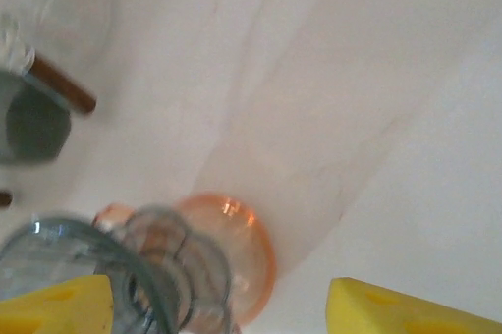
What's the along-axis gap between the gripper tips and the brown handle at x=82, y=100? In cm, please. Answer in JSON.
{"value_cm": 22.7}

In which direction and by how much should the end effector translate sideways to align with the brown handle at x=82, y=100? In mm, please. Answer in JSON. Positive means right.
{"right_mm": -110}

